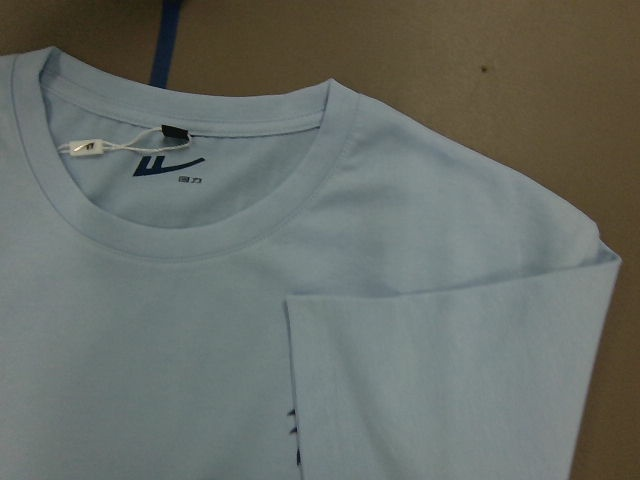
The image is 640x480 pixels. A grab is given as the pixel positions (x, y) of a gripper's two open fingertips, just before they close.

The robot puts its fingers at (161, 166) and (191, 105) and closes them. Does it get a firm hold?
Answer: Yes

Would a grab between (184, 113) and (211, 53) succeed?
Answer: No

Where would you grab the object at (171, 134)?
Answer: [[172, 159], [182, 112]]

